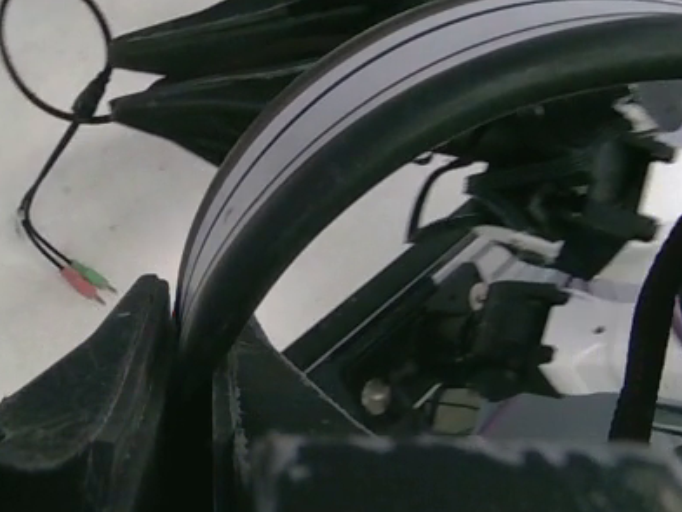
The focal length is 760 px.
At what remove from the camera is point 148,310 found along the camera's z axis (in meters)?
0.12

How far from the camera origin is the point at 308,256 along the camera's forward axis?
0.64 metres

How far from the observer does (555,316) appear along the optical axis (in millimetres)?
593

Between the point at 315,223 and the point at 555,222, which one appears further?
the point at 555,222

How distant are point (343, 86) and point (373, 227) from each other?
0.59 metres

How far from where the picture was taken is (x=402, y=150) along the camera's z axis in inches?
3.59

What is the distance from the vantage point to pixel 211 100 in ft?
0.94

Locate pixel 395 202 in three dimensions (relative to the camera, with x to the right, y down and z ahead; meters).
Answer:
(0.048, -0.050, 0.713)

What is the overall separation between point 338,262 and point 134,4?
0.898 ft

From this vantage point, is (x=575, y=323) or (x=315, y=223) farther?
(x=575, y=323)

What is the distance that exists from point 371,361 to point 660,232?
315mm

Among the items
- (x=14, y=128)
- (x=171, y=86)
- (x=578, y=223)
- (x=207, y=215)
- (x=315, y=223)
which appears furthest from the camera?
(x=14, y=128)

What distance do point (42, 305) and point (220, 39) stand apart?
268 mm

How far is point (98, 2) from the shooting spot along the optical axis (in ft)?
1.72

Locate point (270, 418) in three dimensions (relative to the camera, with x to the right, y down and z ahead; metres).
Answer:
(-0.008, 0.017, 0.081)

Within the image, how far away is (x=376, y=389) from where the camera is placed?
0.66m

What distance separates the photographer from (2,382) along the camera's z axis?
1.524 feet

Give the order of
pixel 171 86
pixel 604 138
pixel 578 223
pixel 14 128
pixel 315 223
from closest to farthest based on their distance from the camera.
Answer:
pixel 315 223
pixel 171 86
pixel 604 138
pixel 578 223
pixel 14 128

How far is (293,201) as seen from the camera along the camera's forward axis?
93 mm

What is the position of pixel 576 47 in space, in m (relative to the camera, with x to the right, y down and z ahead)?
(0.027, -0.024, 0.091)

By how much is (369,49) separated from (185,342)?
49 mm

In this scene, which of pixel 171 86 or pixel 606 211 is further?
pixel 606 211
